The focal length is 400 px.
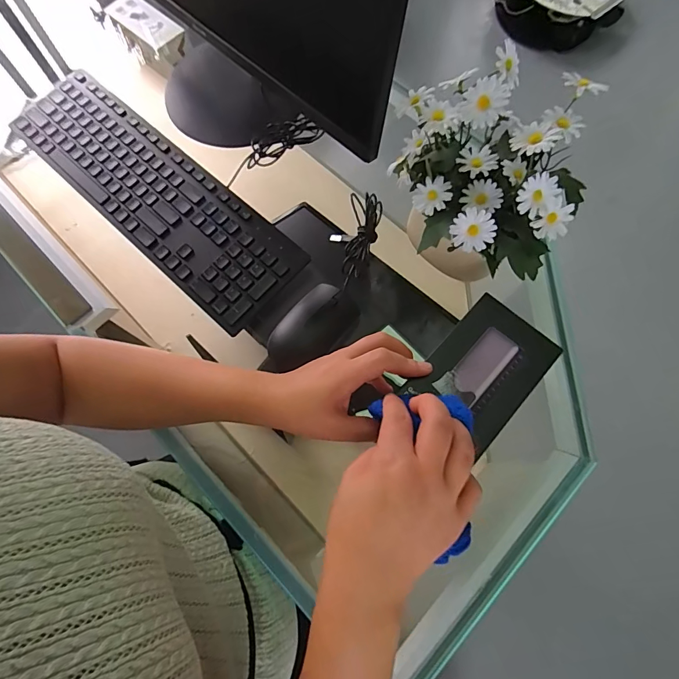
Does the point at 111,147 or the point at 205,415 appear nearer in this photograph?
the point at 205,415

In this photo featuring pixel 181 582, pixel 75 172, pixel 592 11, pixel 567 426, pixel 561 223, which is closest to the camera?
pixel 181 582

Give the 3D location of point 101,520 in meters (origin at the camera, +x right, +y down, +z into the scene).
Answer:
(-0.126, 0.096, 0.212)

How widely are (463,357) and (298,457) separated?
42.4cm

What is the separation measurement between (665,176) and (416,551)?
206.3 cm

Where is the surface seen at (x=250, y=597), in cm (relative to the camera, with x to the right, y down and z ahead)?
(-8.2, 23.6, 36.5)

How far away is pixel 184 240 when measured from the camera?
18.32 inches

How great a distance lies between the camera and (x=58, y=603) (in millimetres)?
179

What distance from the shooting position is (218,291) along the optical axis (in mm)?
445

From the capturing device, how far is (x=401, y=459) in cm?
26.2

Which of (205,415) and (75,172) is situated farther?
(75,172)

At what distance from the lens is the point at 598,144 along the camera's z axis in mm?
1882

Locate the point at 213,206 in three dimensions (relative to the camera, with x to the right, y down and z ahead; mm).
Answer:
(-149, -158, 473)

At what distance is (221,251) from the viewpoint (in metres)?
0.460

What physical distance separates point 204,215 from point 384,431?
1.122 feet

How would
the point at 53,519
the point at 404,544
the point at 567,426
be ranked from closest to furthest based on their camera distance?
the point at 53,519 → the point at 404,544 → the point at 567,426

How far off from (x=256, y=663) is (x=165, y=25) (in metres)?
1.150

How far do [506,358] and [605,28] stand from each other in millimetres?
2221

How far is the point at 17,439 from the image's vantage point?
0.706 feet

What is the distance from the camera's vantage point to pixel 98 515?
212 millimetres

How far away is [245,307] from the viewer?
436 millimetres

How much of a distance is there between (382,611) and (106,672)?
0.480 ft
